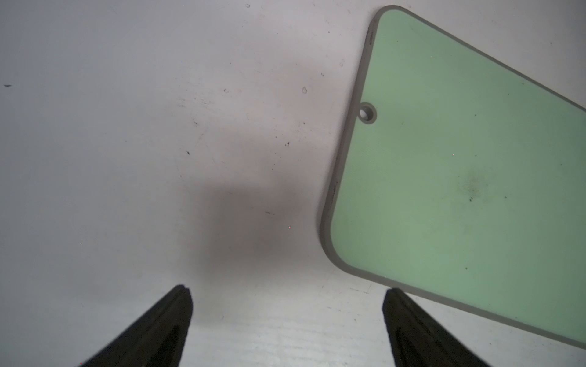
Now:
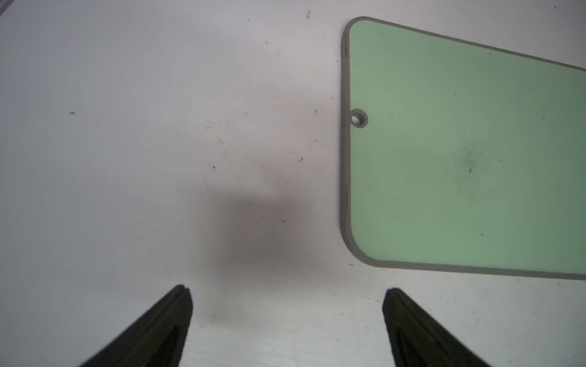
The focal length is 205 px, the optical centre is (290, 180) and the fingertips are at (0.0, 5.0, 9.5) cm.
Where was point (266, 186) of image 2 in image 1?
[248, 174]
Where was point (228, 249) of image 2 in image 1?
[208, 244]
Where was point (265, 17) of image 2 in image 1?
out of view
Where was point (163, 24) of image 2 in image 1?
out of view
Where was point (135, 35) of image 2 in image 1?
out of view
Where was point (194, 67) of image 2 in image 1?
[162, 32]
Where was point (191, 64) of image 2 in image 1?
[157, 28]
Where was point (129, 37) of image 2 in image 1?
out of view
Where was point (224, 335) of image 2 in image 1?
[205, 336]
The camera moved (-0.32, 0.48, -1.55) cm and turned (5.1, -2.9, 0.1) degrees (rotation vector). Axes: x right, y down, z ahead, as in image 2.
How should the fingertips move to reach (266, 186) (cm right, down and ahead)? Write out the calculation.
Match in image 1: (248, 174)
Lens distortion: small
Corrected for the turn = (248, 174) rotated by (-5.1, 2.9, -0.1) degrees = (259, 192)
Shift in x = 259 - 266 = -7 px, too small to triangulate
Depth ≈ 16.8 cm
Right of the camera = (x - centre x) × depth / focal length = (266 - 290) × 16.8 / 205 = -2.0 cm
Down from the camera = (y - centre y) × depth / focal length = (186 - 180) × 16.8 / 205 = 0.5 cm
From the fingertips = (right, down, depth) - fingertips = (-2.0, 0.5, 16.8) - (0.0, 5.0, 9.5) = (-2.0, -4.5, 7.3) cm
Between the fingers? no
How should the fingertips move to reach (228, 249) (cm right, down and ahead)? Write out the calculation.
Match in image 1: (208, 244)
Lens distortion: small
Corrected for the turn = (208, 244) rotated by (-5.1, 2.9, -0.1) degrees = (218, 263)
Shift in y = 263 - 249 = 14 px
Pixels from centre = 263 - 180 = 83 px
Depth = (focal length × move down - pixels from centre × move ahead) / shift = (205 × 0.48 - 83 × (-1.55)) / 14 = (98.4 - (-128.65)) / 14 = 227.05 / 14 = 16.2 cm
Right of the camera ≈ -5.0 cm
Down from the camera ≈ 5.1 cm
From the fingertips = (right, down, depth) - fingertips = (-5.0, 5.1, 16.2) - (0.0, 5.0, 9.5) = (-5.0, 0.1, 6.7) cm
Between the fingers? no
